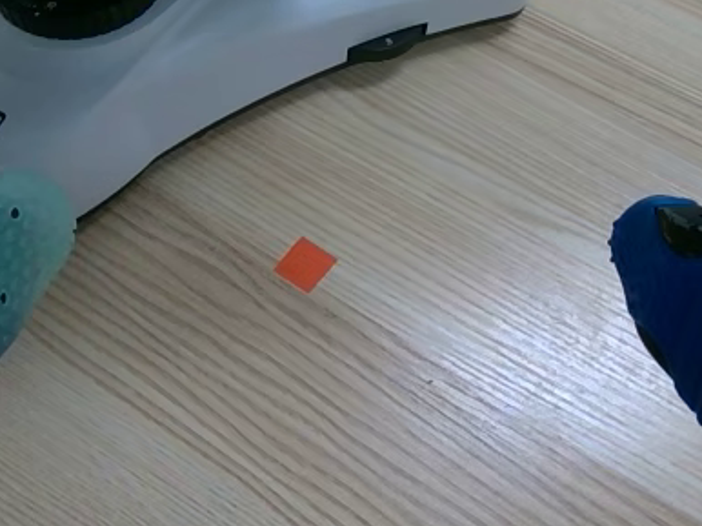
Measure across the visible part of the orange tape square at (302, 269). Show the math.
Real span: about 1.9 cm
Edge pixels: (293, 283), (318, 246)
Apparent span = sqrt((318 - 293)^2 + (283 - 246)^2) = 45 px
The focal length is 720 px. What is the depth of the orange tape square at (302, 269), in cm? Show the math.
Distance from the camera = focal length * real span / apparent span = 720 * 1.9 / 45 = 30.4 cm
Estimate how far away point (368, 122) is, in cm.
33.9
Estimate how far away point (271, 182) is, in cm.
31.8
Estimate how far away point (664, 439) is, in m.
0.277
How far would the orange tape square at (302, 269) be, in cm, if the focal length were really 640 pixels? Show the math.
Distance from the camera = focal length * real span / apparent span = 640 * 1.9 / 45 = 27.0 cm
